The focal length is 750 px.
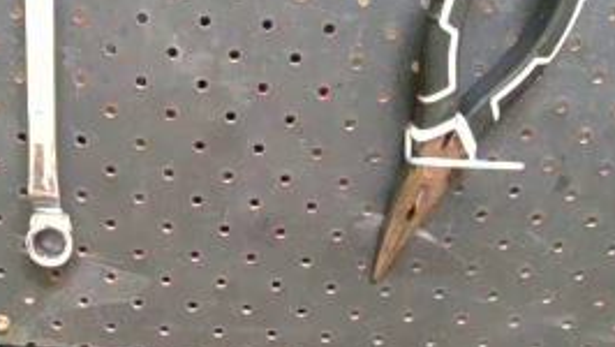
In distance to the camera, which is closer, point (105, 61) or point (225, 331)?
point (105, 61)

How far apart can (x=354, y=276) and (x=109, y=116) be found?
5.32 inches

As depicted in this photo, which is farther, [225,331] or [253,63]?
[225,331]

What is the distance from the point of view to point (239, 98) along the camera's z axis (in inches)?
12.91

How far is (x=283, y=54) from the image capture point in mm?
325

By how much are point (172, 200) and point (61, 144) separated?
5.5 cm

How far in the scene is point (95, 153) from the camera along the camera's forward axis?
12.84 inches

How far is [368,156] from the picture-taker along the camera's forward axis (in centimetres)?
34.2

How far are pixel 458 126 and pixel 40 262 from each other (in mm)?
194

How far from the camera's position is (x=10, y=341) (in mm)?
345

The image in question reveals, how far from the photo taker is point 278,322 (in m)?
0.360

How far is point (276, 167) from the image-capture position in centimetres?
33.8

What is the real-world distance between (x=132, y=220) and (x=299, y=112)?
89mm

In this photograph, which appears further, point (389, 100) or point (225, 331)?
point (225, 331)

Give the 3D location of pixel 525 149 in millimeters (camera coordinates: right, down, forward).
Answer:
(96, -10, 351)

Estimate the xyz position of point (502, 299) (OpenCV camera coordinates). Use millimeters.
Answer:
(93, 61, 371)

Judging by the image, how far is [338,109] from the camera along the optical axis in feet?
1.097
